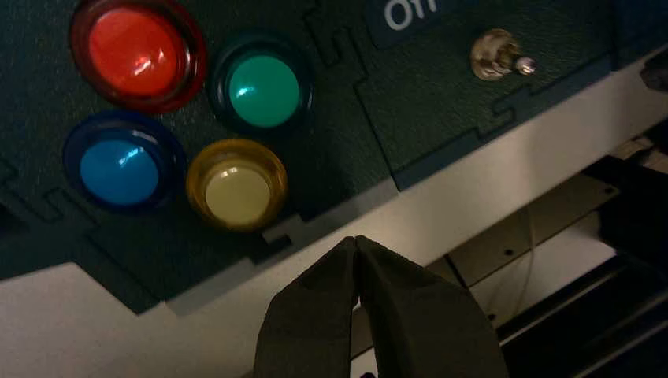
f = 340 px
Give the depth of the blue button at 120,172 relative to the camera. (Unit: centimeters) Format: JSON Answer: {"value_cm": 9.9}
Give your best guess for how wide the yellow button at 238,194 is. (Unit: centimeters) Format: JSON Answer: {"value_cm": 3.3}
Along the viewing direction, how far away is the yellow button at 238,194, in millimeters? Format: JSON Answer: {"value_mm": 110}
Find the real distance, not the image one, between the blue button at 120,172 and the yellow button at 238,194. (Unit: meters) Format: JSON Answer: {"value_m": 0.034}
